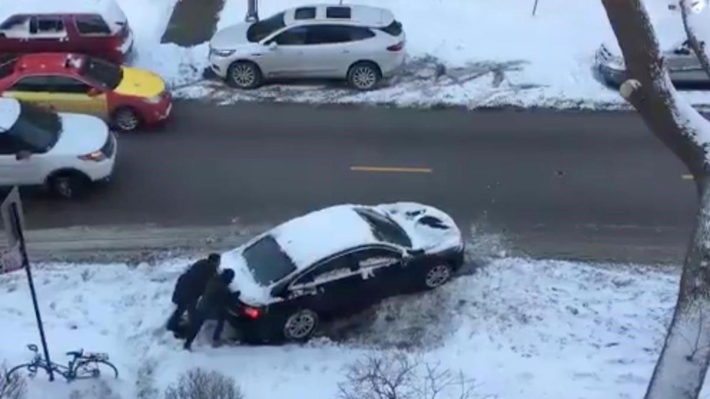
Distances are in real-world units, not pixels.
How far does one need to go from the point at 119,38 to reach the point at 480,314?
32.3 feet

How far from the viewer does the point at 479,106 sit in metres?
22.4

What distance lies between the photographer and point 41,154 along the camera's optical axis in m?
18.8

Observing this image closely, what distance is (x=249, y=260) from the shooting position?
1634cm

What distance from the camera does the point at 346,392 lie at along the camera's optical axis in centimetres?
1438

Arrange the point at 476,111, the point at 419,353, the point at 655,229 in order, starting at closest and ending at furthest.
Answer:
the point at 419,353
the point at 655,229
the point at 476,111

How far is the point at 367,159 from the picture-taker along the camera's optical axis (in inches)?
803

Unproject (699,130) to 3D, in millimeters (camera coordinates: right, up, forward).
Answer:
(3618, 725, 12945)

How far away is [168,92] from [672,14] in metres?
10.6

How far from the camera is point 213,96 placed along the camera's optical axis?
22.6 m

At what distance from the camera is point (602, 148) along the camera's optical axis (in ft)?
68.7

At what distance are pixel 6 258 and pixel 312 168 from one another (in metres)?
7.12

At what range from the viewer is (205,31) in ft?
82.1

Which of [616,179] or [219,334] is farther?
[616,179]

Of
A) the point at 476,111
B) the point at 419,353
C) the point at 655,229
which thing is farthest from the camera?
the point at 476,111

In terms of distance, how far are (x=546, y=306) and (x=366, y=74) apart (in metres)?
7.61

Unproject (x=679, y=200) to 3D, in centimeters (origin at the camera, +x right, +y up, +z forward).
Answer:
(512, -2, 1944)

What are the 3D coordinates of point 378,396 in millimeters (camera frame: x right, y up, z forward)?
(265, -2239, 13969)

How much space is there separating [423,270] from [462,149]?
4.53m

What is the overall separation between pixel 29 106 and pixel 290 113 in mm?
4752

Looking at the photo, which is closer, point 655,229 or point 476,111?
point 655,229

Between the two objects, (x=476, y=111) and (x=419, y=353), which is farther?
(x=476, y=111)

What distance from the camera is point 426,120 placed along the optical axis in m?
21.8
